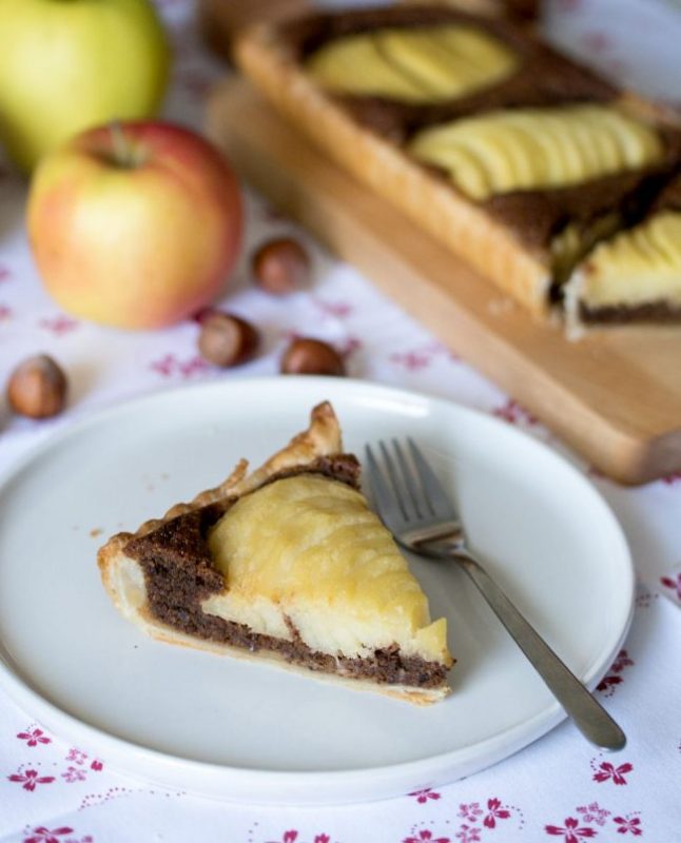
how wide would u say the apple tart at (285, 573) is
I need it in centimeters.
7.5 cm
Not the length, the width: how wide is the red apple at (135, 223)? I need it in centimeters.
7.7 cm
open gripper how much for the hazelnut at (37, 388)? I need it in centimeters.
2.0 cm
